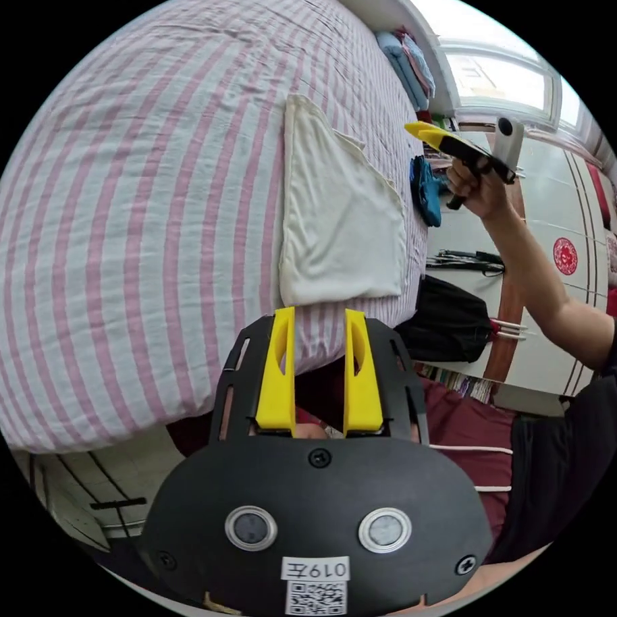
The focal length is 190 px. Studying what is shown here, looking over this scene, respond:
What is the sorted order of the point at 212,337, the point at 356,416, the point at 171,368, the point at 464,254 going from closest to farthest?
the point at 356,416 < the point at 171,368 < the point at 212,337 < the point at 464,254

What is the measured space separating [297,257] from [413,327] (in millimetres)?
1298

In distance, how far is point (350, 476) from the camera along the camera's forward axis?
0.04 metres

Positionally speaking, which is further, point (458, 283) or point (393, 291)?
point (458, 283)

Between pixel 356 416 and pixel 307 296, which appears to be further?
pixel 307 296

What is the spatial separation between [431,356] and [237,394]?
142.1 centimetres

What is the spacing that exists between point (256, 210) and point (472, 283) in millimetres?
1470

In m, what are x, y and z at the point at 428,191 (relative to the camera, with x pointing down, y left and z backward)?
(-0.457, -0.464, -0.564)

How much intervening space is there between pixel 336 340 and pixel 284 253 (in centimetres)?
16.0

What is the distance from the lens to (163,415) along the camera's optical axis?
12.3 centimetres

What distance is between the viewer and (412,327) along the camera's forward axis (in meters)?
1.25

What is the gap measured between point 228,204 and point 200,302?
8.7cm

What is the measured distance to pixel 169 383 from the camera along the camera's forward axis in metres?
0.12

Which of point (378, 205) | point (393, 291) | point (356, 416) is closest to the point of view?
point (356, 416)

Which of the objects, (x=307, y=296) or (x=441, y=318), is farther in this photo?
(x=441, y=318)

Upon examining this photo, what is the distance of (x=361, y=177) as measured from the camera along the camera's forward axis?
28.9 cm

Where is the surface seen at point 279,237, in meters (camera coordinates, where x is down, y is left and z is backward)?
(-0.075, 0.030, -0.190)

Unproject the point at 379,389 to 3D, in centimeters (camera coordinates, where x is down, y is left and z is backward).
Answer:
(3.3, -2.9, -7.0)

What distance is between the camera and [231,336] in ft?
0.55

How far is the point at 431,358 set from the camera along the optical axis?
3.742ft

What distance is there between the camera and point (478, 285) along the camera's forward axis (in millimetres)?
990

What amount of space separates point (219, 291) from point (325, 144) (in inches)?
9.65

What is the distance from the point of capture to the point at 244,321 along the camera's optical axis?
0.17m
